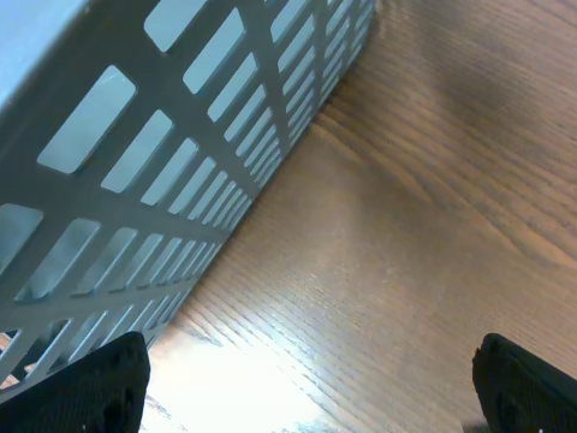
Of point 329,53 and point 280,313, the lower depth value goes to point 329,53.
In terms of distance to the camera, between point 248,171 and point 355,303 the larger belongs to point 355,303.
From the viewpoint of this photo, point 221,257 is 0.316 meters away.
From the lens, point 470,380 is about 0.278 meters away.
The photo places point 126,268 at a depth of 0.165 meters.
From point 248,171 to point 470,380 it is 0.220 meters.
The straight-line distance between point 126,268 and point 329,53 is 0.165 meters.
